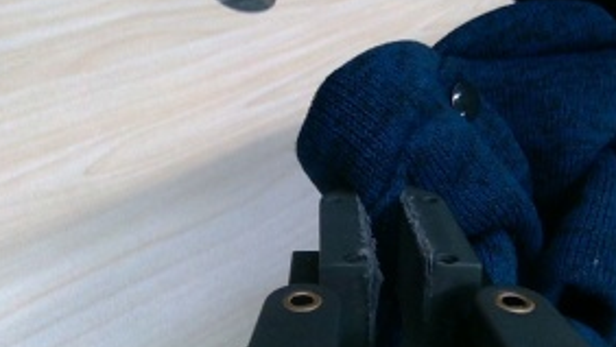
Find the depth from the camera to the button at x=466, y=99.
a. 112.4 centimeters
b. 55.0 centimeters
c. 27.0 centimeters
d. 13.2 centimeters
d
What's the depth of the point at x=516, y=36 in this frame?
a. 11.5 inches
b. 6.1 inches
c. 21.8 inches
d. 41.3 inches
b
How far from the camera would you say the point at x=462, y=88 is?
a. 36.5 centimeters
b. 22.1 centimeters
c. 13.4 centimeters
c
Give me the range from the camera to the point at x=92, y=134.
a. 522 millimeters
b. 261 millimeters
b
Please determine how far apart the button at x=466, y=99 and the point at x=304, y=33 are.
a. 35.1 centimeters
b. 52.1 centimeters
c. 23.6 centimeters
c
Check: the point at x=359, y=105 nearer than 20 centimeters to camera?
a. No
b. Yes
b
